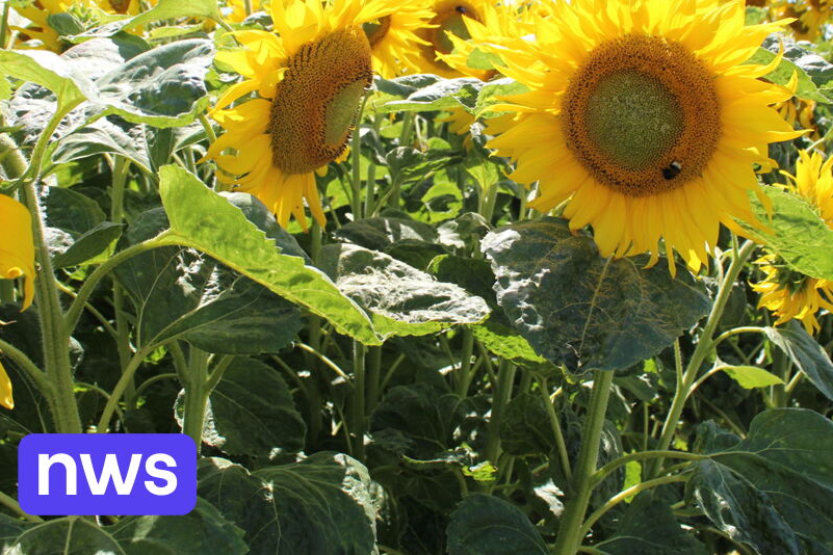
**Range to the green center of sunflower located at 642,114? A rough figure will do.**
~93 centimeters

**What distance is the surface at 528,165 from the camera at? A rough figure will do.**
~94 centimeters

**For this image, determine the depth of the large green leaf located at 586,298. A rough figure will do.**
~89 centimeters

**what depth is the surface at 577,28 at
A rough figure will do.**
~91 centimeters

